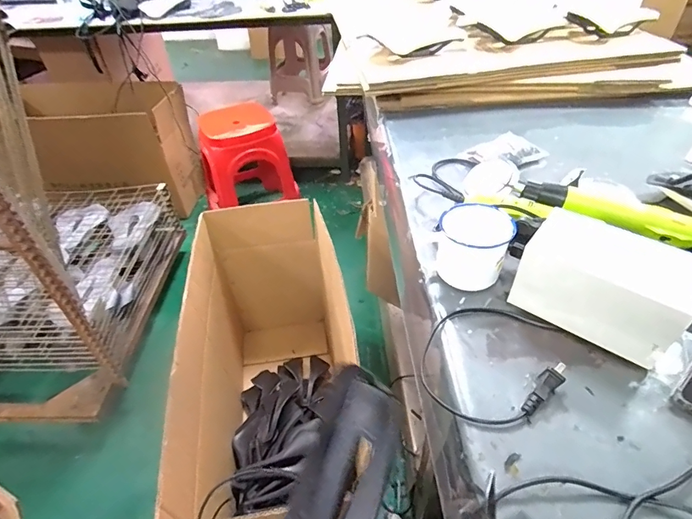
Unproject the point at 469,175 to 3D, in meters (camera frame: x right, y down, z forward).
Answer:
(0.198, -0.136, 0.677)

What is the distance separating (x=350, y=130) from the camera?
7.066 ft

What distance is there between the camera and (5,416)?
3.983ft

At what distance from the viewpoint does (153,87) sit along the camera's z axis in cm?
174.7

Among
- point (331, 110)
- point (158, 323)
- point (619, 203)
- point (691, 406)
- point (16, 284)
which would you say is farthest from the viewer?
point (331, 110)

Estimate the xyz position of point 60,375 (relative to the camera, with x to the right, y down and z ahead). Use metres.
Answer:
(-0.965, 0.390, 1.403)

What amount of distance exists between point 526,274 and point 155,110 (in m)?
1.729

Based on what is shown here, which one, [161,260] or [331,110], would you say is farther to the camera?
[331,110]

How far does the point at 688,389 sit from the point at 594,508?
16.3 cm

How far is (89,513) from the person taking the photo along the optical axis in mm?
1096

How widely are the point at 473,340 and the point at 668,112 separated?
0.772m

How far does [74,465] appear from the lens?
3.941 feet

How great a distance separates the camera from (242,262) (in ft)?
4.186

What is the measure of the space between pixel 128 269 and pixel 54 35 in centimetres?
129.9

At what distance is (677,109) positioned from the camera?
0.888 meters

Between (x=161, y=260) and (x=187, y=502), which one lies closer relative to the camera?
(x=187, y=502)

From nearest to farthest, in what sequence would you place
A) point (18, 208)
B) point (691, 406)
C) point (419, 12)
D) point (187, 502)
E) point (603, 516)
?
point (603, 516) < point (691, 406) < point (187, 502) < point (18, 208) < point (419, 12)

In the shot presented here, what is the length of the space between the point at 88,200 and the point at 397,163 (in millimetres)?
1384

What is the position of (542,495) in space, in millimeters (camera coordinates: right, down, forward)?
(169, 203, 363)

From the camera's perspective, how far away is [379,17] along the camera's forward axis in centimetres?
137.4

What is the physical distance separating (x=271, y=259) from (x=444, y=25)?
0.825 m

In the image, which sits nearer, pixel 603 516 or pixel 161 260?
pixel 603 516

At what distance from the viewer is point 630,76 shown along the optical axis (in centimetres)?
90.0
